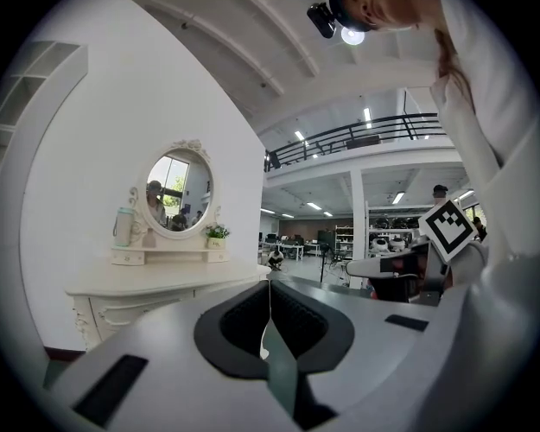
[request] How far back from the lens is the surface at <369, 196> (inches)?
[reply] about 142.3 in
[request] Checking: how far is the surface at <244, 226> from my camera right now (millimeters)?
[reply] about 1203 mm
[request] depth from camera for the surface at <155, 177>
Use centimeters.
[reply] about 63.9 cm
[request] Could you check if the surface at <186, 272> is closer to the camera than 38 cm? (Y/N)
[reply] N
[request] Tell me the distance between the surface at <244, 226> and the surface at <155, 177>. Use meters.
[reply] about 0.808 m
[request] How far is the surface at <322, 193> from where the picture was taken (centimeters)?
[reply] about 434.5 cm
